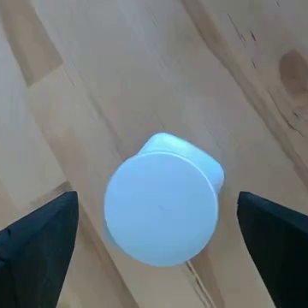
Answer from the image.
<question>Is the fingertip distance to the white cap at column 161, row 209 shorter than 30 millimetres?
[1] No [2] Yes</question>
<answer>2</answer>
